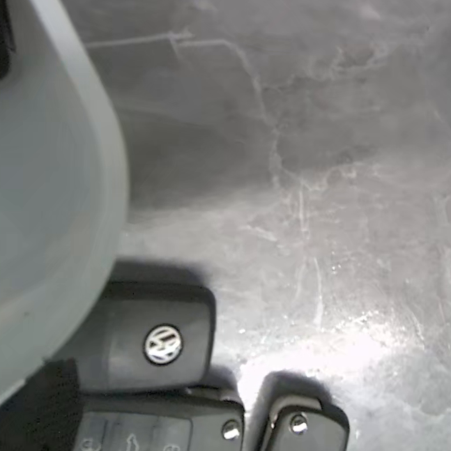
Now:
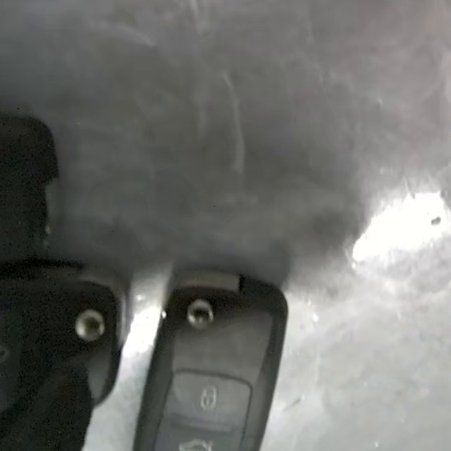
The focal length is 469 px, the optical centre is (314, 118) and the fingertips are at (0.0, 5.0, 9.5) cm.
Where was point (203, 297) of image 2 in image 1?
[301, 414]
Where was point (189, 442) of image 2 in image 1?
out of view
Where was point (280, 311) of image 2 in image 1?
[346, 424]
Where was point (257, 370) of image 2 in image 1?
out of view
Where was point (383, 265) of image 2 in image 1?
[404, 395]
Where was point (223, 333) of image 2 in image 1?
[311, 439]
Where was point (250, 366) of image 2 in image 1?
out of view
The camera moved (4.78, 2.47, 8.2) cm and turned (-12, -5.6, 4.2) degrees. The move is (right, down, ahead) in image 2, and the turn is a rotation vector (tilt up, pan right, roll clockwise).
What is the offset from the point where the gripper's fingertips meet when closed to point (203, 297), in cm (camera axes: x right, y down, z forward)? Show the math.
Same point in image 1: (301, 414)
Lens distortion: small
With the camera's turn undone = (301, 414) rotated by (12, 5.6, -4.2) degrees = (362, 291)
Parallax in x = 362 - 203 = 159 px
Pixels from centre = 362 - 314 = 48 px
Depth = (focal length * move right - pixels from centre * move ahead) / parallax = (469 * 4.78 - 48 * 8.2) / 159 = (2241.82 - 393.6) / 159 = 1848.22 / 159 = 11.6 cm
Right of the camera ≈ -2.7 cm
Down from the camera ≈ 4.2 cm
From the fingertips = (right, down, depth) - fingertips = (-2.7, 4.2, 11.6) - (0.0, 5.0, 9.5) = (-2.7, -0.8, 2.1) cm
Between the fingers? no
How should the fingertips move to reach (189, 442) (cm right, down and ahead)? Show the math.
Same point in image 1: out of view, so can't triangulate
Depth by eye ≈ 12.1 cm
Right of the camera ≈ -3.2 cm
Down from the camera ≈ 7.9 cm
From the fingertips = (right, down, depth) - fingertips = (-3.2, 7.9, 12.1) - (0.0, 5.0, 9.5) = (-3.2, 2.9, 2.6) cm
Between the fingers? no
